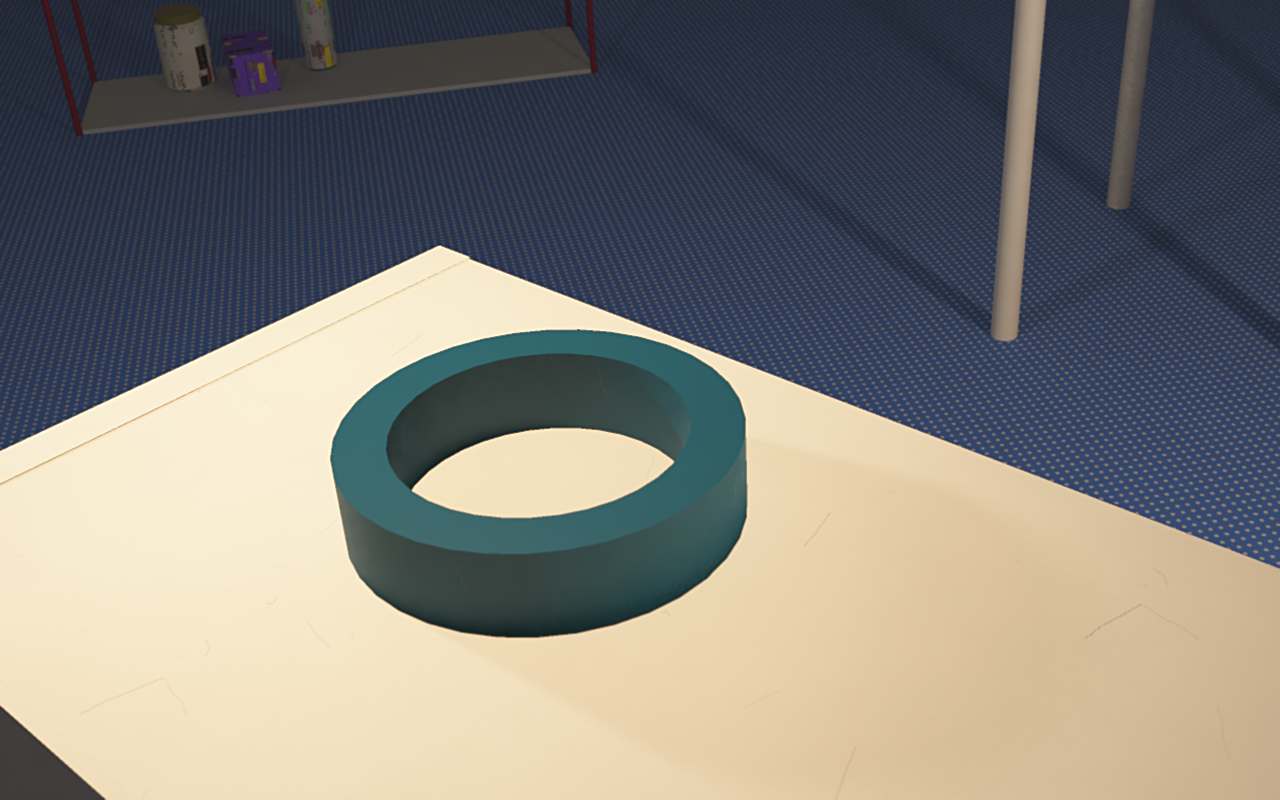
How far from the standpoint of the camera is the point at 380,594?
0.36 meters

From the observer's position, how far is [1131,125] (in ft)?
5.95

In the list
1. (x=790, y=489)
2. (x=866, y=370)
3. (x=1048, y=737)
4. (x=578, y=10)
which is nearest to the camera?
(x=1048, y=737)

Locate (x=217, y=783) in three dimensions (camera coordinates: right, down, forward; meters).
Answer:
(-0.087, 0.079, 0.309)

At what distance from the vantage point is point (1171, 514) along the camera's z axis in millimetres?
1326

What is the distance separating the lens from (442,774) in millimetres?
308

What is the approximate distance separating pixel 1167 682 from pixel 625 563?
11.9 centimetres

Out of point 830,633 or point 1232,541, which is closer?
point 830,633

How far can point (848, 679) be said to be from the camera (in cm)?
32.6

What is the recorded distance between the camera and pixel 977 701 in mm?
318

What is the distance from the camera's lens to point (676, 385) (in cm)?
38.9

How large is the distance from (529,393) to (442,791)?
0.14 m

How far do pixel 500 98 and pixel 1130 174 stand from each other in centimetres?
97.7

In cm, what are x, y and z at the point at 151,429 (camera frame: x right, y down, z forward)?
(-14.0, 0.8, 43.2)

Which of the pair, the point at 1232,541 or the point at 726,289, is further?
the point at 726,289

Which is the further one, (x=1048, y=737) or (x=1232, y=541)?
(x=1232, y=541)

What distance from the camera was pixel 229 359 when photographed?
464mm

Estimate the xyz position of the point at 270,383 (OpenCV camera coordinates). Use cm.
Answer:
(-11.1, -0.5, 45.1)

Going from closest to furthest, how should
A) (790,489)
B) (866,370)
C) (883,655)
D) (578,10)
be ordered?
(883,655), (790,489), (866,370), (578,10)

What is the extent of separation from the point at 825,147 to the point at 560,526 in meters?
1.82

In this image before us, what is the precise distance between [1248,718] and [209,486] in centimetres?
26.3

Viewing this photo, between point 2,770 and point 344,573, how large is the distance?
0.304ft

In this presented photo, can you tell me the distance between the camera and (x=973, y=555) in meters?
0.36
